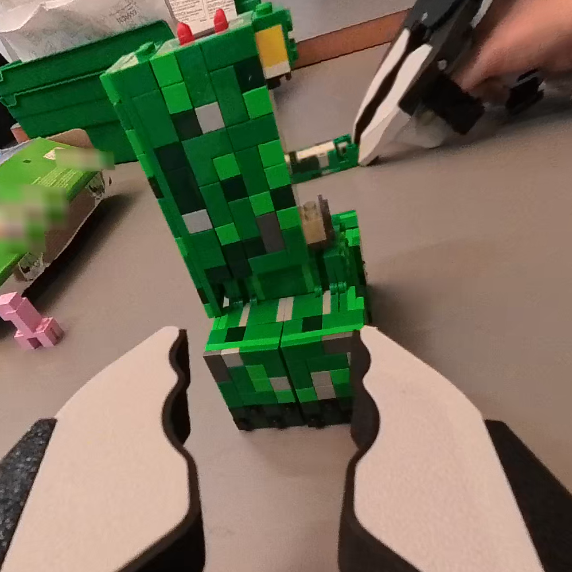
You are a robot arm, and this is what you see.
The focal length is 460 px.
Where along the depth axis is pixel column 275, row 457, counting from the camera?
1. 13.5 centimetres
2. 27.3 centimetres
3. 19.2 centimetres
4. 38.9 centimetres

3

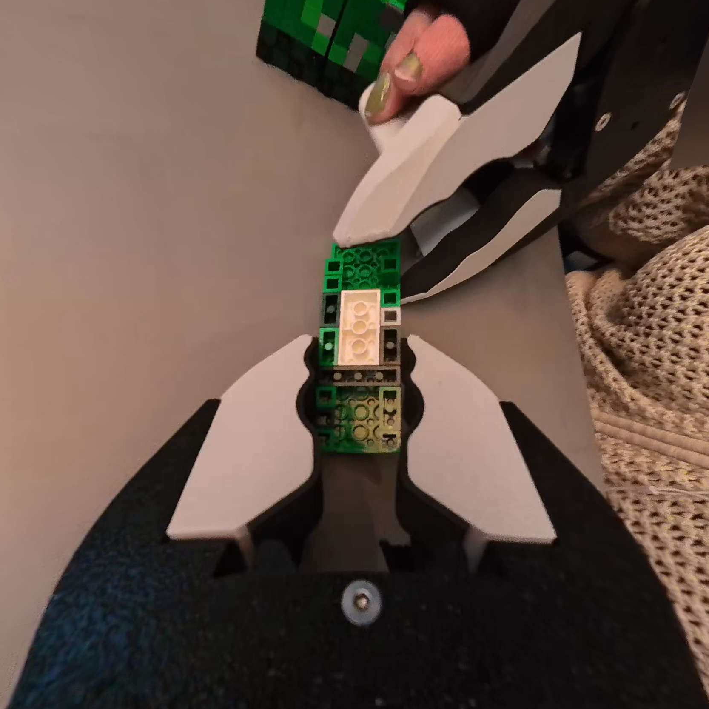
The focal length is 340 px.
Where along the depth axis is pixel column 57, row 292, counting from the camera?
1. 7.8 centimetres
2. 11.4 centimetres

2

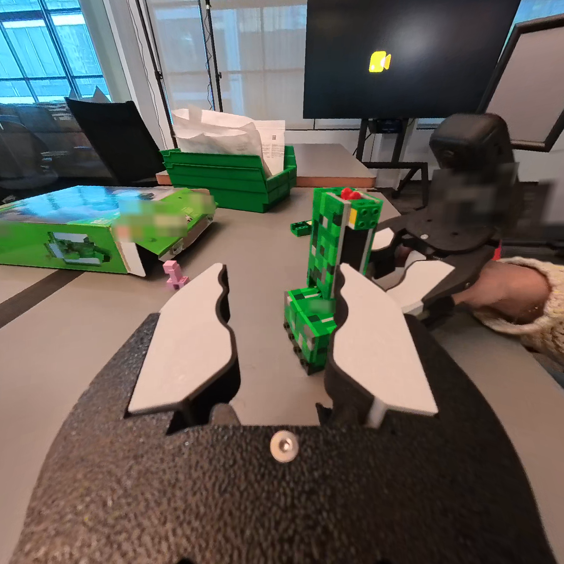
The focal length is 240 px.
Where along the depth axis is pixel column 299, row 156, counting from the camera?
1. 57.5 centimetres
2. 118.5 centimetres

2

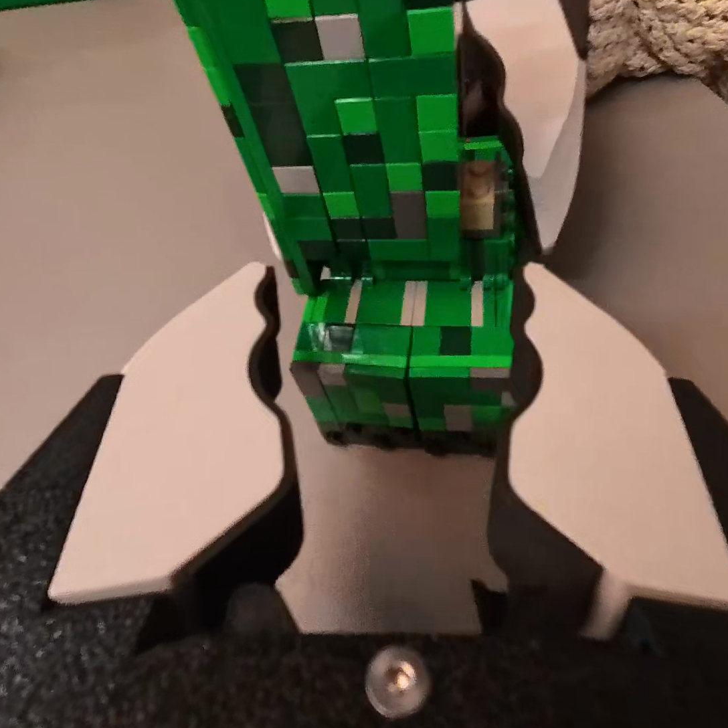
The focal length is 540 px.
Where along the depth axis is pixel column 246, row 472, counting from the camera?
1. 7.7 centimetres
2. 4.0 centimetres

1

